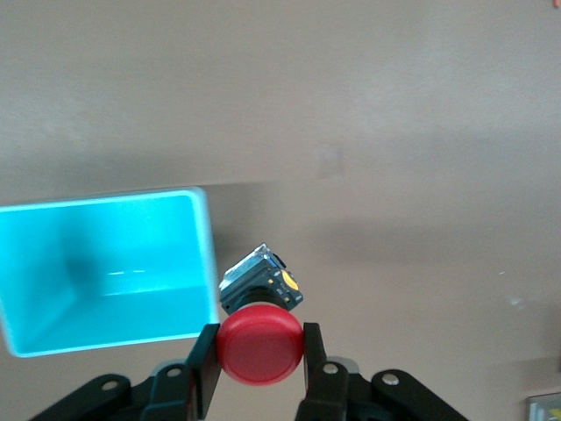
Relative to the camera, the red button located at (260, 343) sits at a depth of 14.1 centimeters.
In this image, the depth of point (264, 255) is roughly 19.1 centimeters.
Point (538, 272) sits 34.0 centimeters from the camera.
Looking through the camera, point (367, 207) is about 30.8 centimeters away.
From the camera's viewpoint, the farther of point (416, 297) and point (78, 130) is point (416, 297).
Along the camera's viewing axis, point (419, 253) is 32.3 centimeters out.
